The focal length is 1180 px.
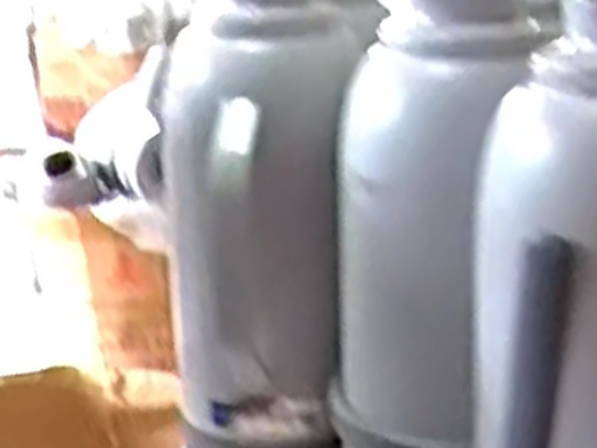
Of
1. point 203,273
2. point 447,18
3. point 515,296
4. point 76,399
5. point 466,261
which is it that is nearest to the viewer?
point 515,296

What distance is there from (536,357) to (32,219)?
1886mm

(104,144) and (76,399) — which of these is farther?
(104,144)

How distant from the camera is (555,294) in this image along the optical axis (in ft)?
1.818

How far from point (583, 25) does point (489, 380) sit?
18.5 cm

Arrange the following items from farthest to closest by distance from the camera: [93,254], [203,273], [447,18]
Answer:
[93,254] → [203,273] → [447,18]

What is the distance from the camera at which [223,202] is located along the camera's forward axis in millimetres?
783

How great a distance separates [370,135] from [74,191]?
1.578 metres

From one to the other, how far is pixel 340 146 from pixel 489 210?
183 mm

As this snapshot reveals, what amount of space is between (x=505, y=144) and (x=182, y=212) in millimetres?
307

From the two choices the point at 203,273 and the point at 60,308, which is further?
the point at 60,308

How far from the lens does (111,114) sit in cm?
241.9

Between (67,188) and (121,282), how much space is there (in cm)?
20.9

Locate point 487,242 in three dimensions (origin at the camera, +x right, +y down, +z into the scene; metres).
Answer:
(0.098, 0.010, 0.617)

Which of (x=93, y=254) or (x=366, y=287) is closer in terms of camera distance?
(x=366, y=287)

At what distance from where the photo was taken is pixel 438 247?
2.178 feet

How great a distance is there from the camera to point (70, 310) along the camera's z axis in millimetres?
2353

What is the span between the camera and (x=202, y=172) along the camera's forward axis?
2.649ft

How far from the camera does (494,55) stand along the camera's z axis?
2.380 feet

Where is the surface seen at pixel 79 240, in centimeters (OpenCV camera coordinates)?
(-42.6, 3.2, 228.7)

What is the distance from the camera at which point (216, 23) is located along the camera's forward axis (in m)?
0.819

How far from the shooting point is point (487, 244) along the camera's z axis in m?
0.616

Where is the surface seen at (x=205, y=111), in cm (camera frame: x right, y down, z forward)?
(-6.4, -7.7, 80.9)
